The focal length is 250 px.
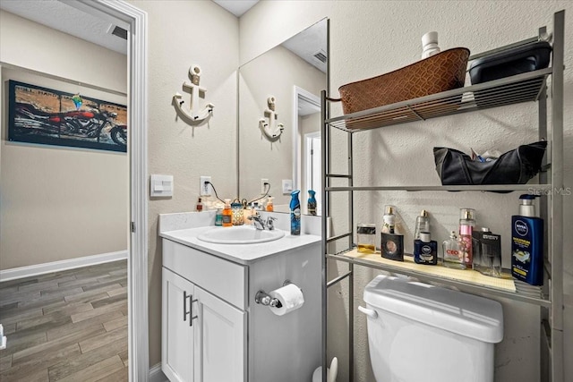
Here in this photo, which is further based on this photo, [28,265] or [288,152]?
[28,265]

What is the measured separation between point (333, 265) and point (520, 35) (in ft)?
3.74

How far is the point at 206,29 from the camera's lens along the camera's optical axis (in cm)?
170

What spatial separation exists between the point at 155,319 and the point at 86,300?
1.46m

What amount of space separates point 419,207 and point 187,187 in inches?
50.8

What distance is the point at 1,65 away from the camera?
240cm

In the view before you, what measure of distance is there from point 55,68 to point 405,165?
3585 mm

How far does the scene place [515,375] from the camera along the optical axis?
0.84 meters

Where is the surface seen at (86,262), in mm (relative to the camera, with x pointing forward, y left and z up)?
(3258, 2576, -922)

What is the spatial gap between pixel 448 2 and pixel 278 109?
0.96 meters

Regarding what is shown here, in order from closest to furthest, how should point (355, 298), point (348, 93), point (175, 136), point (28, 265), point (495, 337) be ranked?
point (495, 337) < point (348, 93) < point (355, 298) < point (175, 136) < point (28, 265)

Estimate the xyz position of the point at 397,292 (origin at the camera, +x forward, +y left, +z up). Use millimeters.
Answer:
(909, -397, -367)

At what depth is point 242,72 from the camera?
1866 millimetres

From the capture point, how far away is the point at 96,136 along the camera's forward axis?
10.8 ft

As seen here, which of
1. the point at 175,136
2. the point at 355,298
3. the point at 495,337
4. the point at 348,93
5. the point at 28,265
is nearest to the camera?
the point at 495,337

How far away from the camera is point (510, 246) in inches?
33.1

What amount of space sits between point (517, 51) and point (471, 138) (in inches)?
13.0

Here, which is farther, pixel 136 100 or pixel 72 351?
pixel 72 351

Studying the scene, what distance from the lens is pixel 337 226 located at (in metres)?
1.28

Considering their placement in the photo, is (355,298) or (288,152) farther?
(288,152)

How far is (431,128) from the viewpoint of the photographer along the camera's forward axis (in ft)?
3.30

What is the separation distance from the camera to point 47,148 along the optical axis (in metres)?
2.96

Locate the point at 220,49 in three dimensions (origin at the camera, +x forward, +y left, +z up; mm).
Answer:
(1776, 462, 993)
